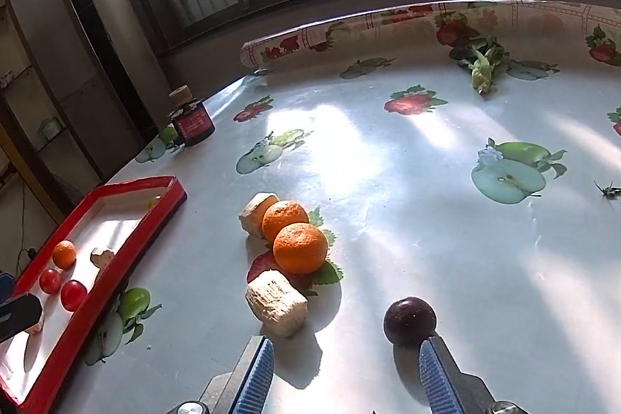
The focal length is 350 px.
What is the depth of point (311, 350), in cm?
19.5
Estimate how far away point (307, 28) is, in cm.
52.2
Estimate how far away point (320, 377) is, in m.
0.181
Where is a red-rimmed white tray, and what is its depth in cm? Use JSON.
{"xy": [117, 219], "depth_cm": 38.0}
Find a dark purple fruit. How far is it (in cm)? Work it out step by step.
Position in the image: (408, 323)
Endpoints: (384, 318), (435, 325)
Size in the image = sqrt((435 - 384)^2 + (325 - 318)^2) = 51 px
Actual size ≈ 2.6 cm
Depth = focal length * actual size / size in the image = 350 * 2.6 / 51 = 17.8 cm
